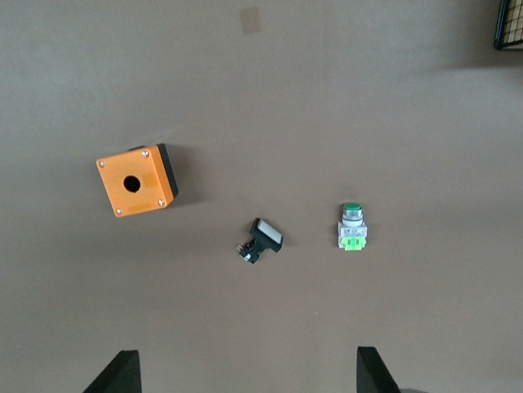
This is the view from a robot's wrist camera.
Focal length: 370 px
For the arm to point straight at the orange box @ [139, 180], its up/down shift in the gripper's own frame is 82 millimeters up.
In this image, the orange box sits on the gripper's left.
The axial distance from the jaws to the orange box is 309 millimeters.
